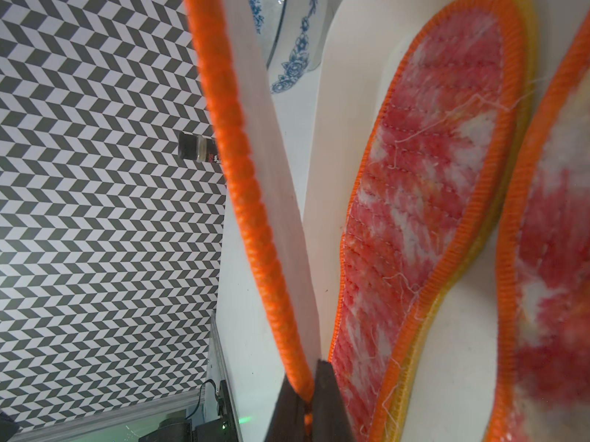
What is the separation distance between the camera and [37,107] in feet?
1.402

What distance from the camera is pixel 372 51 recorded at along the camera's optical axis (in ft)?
0.444

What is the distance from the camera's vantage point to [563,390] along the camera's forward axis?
0.235ft

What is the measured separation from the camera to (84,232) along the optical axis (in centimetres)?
51.2

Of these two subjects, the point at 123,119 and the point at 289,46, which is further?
the point at 123,119

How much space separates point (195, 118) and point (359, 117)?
19.44 inches

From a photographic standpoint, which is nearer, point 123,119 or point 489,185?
point 489,185

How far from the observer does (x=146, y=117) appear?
0.503 m

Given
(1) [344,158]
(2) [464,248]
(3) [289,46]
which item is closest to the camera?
(2) [464,248]

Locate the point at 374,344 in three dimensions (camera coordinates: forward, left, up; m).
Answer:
(0.131, -0.042, -0.062)

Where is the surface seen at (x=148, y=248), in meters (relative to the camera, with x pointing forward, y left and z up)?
(0.580, 0.349, -0.062)

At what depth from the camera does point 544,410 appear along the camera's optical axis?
74 millimetres

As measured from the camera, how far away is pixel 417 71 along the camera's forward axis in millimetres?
117

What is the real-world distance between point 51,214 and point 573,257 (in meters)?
0.693

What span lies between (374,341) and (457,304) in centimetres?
4.4

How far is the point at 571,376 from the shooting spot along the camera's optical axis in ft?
0.233

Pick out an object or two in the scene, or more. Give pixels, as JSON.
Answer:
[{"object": "top insole", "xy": [247, 191]}]

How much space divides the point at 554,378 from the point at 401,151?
9.5cm
